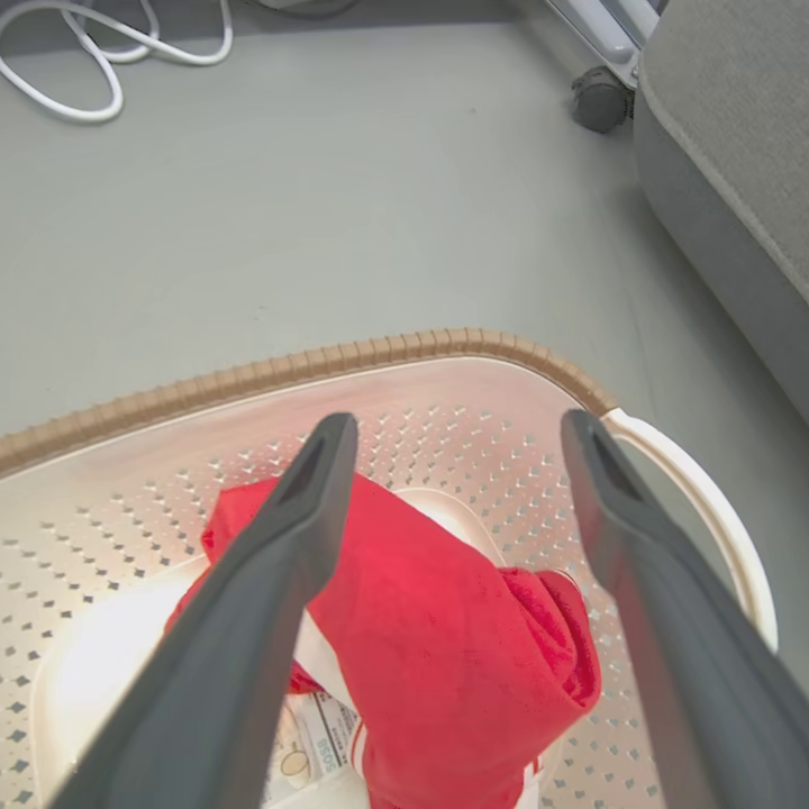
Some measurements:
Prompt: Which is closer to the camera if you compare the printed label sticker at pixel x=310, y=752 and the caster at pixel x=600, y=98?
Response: the printed label sticker

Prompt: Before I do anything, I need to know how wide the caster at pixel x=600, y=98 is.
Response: about 0.068 meters

